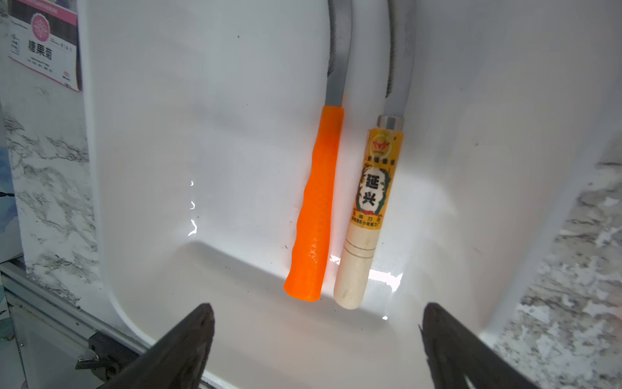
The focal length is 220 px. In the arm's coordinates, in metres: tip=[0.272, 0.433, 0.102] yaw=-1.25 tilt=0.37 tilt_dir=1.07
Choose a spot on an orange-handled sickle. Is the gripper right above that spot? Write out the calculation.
Orange-handled sickle: pixel (309, 252)
Going straight down, the gripper lands at: (341, 238)
Gap right in the image ≈ -0.022 m
Gap up in the image ≈ -0.007 m
Image right, in the arm's axes = (cos(yaw), sin(yaw)) = (cos(-1.25), sin(-1.25)) = (0.315, -0.949)
Image up, in the arm's axes = (-sin(yaw), cos(yaw)) = (0.949, 0.315)
Move = gap right * image right + gap up * image up = -0.022 * (0.315, -0.949) + (-0.007) * (0.949, 0.315) = (-0.014, 0.019) m
New position = tip + move = (0.272, 0.433) + (-0.014, 0.019) = (0.258, 0.452) m
Length of the move = sqrt((-0.014)^2 + 0.019^2) = 0.024 m
Lined up (within 0.02 m)? 0.024 >= 0.02, so no
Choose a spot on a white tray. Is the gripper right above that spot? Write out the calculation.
White tray: pixel (206, 76)
Going straight down, the gripper lands at: (341, 238)
Gap right in the image ≈ -0.112 m
Gap up in the image ≈ 0.120 m
Image right, in the arm's axes = (cos(yaw), sin(yaw)) = (cos(-1.25), sin(-1.25)) = (0.315, -0.949)
Image up, in the arm's axes = (-sin(yaw), cos(yaw)) = (0.949, 0.315)
Move = gap right * image right + gap up * image up = -0.112 * (0.315, -0.949) + 0.120 * (0.949, 0.315) = (0.079, 0.144) m
New position = tip + move = (0.272, 0.433) + (0.079, 0.144) = (0.351, 0.577) m
Length of the move = sqrt(0.079^2 + 0.144^2) = 0.164 m
Lined up (within 0.02 m)? 0.164 >= 0.02, so no
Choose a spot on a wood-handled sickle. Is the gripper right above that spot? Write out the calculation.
Wood-handled sickle: pixel (385, 136)
Going straight down, the gripper lands at: (341, 238)
Gap right in the image ≈ 0.029 m
Gap up in the image ≈ 0.075 m
Image right, in the arm's axes = (cos(yaw), sin(yaw)) = (cos(-1.25), sin(-1.25)) = (0.315, -0.949)
Image up, in the arm's axes = (-sin(yaw), cos(yaw)) = (0.949, 0.315)
Move = gap right * image right + gap up * image up = 0.029 * (0.315, -0.949) + 0.075 * (0.949, 0.315) = (0.080, -0.004) m
New position = tip + move = (0.272, 0.433) + (0.080, -0.004) = (0.352, 0.429) m
Length of the move = sqrt(0.080^2 + (-0.004)^2) = 0.080 m
Lined up (within 0.02 m)? 0.080 >= 0.02, so no
